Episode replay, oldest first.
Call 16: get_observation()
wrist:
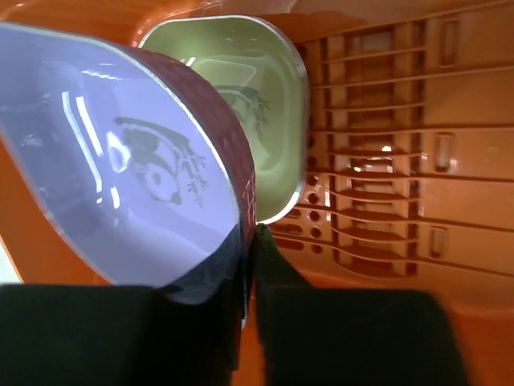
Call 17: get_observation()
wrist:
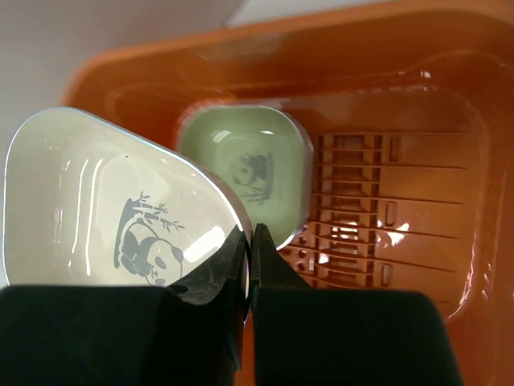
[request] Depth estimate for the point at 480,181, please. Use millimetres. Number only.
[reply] 269
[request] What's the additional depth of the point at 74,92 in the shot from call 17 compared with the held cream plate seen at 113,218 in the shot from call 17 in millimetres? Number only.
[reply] 80
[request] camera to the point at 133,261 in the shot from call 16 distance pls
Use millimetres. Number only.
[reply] 185
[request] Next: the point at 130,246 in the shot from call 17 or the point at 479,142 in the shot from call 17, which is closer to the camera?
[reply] point at 130,246 in the shot from call 17
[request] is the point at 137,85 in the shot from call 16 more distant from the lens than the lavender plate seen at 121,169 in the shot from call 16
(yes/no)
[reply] no
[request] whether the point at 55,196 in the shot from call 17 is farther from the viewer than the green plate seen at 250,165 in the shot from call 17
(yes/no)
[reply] no
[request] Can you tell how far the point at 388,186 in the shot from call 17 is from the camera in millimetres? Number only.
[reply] 306
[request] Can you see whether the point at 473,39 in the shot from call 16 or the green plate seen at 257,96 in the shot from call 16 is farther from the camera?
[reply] green plate seen at 257,96 in the shot from call 16
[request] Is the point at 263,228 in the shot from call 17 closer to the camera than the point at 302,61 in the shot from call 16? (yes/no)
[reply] yes
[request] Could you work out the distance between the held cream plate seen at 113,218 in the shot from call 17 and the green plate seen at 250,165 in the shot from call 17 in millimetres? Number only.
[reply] 163
